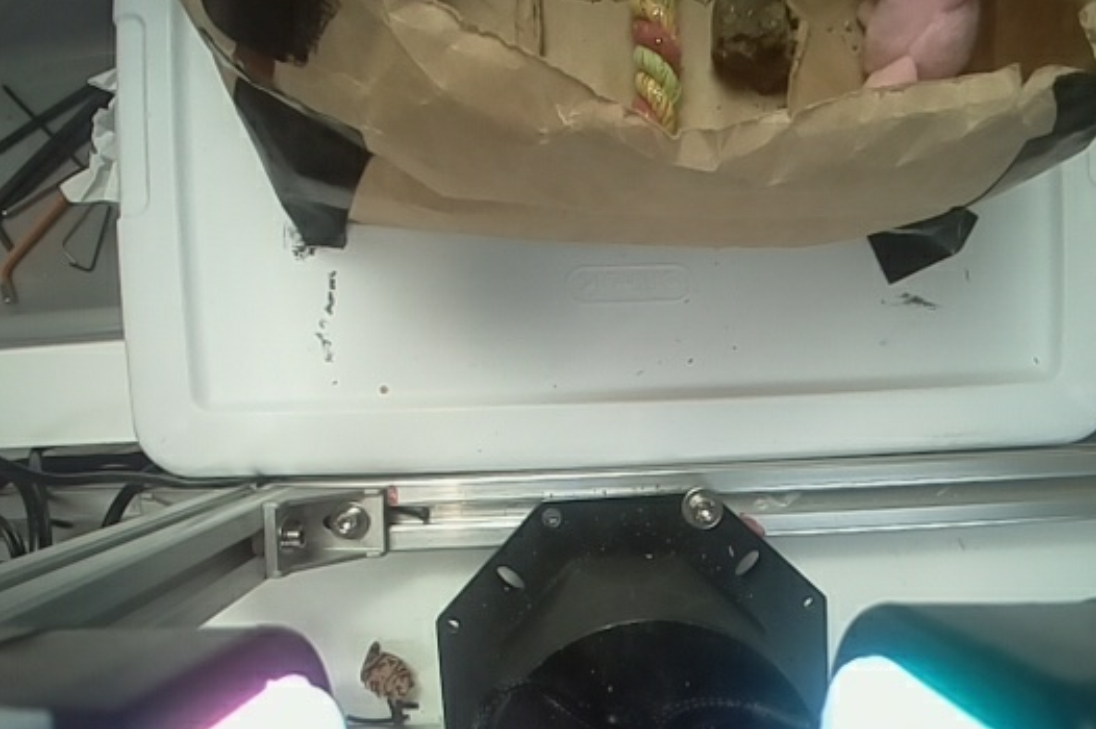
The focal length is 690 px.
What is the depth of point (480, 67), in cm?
14.8
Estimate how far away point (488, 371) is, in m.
0.294
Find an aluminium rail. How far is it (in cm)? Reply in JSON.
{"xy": [482, 513], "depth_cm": 30.0}
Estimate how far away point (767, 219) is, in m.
0.185
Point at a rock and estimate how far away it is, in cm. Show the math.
Pixel: (755, 32)
Opposite edges: (714, 36), (793, 40)
Apparent size = √((793 − 714)² + (40 − 36)²) = 79 px
True size ≈ 3.2 cm
Distance from the camera = focal length × true size / apparent size = 690 × 3.2 / 79 = 27.9 cm
